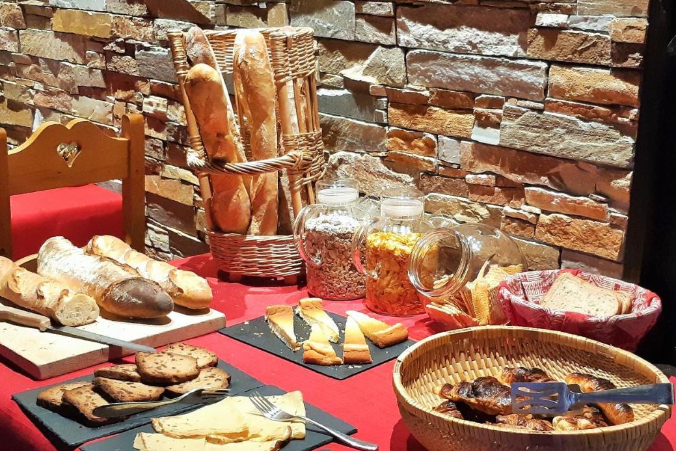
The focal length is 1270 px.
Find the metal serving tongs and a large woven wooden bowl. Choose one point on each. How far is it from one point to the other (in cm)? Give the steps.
Metal serving tongs: at (574, 396), depth ≈ 182.2 cm
Large woven wooden bowl: at (515, 442), depth ≈ 170.6 cm
Difference in the image plane ≈ 11.7 cm
Depth difference = 182.2 − 170.6 = 11.6 cm
Distance = √(difference in the image plane² + depth difference²) = √(11.7² + 11.6²) = 16.5 cm
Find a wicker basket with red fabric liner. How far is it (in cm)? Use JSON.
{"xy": [577, 323], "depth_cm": 208.0}
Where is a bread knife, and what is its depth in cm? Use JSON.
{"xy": [62, 330], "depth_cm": 230.7}
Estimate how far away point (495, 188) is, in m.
2.520
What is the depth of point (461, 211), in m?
2.605
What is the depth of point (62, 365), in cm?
220.0
